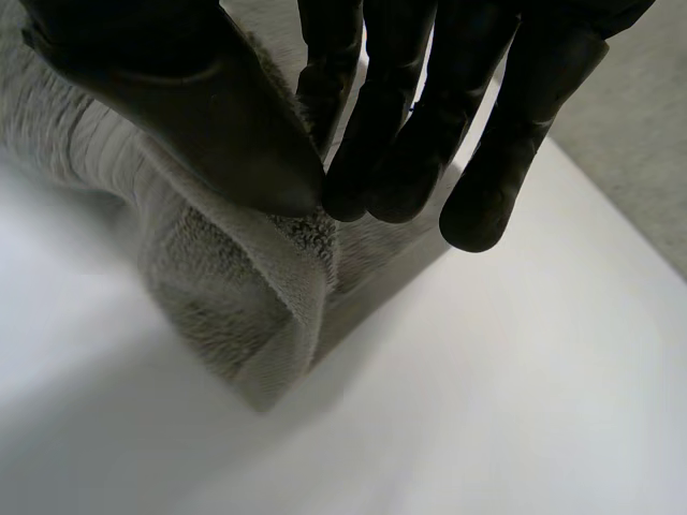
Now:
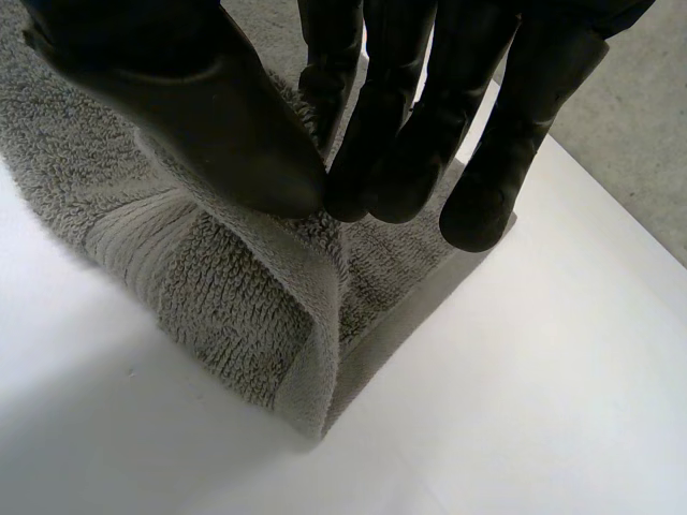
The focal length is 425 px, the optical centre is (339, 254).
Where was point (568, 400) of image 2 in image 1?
[523, 386]
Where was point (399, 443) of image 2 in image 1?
[345, 419]
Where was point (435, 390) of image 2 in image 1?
[387, 371]
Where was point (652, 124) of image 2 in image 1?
[639, 118]
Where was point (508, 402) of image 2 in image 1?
[461, 386]
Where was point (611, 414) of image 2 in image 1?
[566, 400]
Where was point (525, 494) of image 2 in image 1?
[468, 471]
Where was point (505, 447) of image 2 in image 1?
[452, 428]
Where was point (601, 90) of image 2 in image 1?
[591, 81]
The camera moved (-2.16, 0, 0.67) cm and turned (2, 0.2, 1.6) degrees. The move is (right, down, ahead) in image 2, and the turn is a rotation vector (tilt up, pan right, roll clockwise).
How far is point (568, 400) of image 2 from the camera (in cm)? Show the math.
Same point in image 1: (523, 386)
Lens distortion: small
Without the rotation = (523, 386) rotated by (-2, -0.2, -1.6) degrees = (527, 397)
Disparity in x = 527 − 568 = -41 px
Pixels from centre = 527 − 339 = 188 px
Depth = (focal length × move right − pixels from centre × move ahead) / disparity = (425 × (-2.16) − 188 × 0.67) / (-41) = (-918 − 125.96) / (-41) = -1043.96 / (-41) = 25.5 cm
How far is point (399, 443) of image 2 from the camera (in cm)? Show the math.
Same point in image 1: (345, 419)
Lens distortion: small
Without the rotation = (345, 419) rotated by (-2, -0.2, -1.6) degrees = (348, 436)
Disparity in x = 348 − 399 = -51 px
Pixels from centre = 348 − 339 = 9 px
Depth = (focal length × move right − pixels from centre × move ahead) / disparity = (425 × (-2.16) − 9 × 0.67) / (-51) = (-918 − 6.03) / (-51) = -924.03 / (-51) = 18.1 cm
